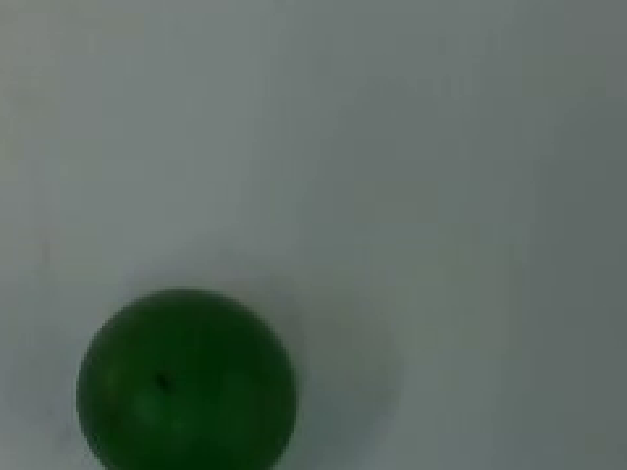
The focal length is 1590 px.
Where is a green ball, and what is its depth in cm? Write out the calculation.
Position in the image: (187, 395)
Endpoints: (77, 397), (297, 397)
Apparent size = 297 - 77 = 220 px
Physical size ≈ 4.4 cm
Distance from the camera = focal length * physical size / apparent size = 1590 * 4.4 / 220 = 31.8 cm
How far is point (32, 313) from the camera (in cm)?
35.7
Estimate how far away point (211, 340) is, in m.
0.32
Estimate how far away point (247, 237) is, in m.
0.36
